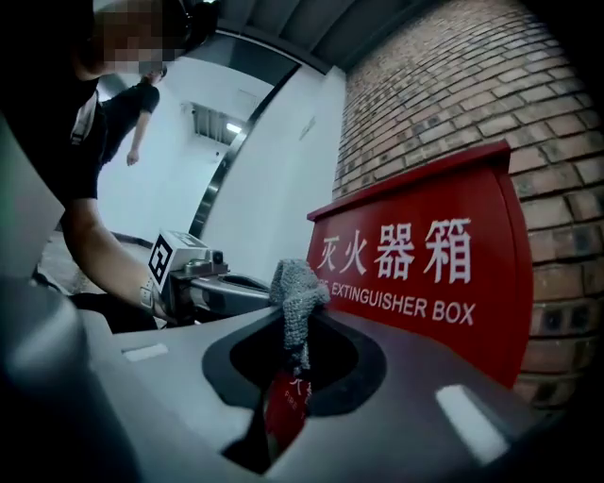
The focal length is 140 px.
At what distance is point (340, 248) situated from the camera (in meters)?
0.231

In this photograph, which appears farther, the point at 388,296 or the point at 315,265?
the point at 315,265

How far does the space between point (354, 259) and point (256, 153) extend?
0.759 meters

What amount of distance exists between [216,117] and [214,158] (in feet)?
2.882

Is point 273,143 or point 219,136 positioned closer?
point 273,143

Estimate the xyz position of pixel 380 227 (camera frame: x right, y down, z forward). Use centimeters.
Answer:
(10.7, -1.2, 17.5)

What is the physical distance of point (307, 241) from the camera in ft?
1.945

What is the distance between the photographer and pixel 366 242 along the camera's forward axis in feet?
0.617

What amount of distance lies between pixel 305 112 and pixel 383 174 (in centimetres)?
85.6

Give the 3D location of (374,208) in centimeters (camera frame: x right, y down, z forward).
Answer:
(10.8, -4.2, 19.3)

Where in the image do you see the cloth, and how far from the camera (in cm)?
(298, 289), 10.2 cm

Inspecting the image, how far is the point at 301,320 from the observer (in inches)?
3.68

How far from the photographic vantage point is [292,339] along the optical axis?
8.3 cm

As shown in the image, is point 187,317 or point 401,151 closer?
point 187,317

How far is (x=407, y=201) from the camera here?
0.489 feet

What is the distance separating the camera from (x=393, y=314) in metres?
0.125

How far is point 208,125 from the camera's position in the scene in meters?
2.367

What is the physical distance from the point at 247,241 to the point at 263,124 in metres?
0.714

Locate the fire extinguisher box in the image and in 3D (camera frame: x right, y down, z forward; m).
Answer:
(415, 274), at (0.117, 0.039, 0.119)
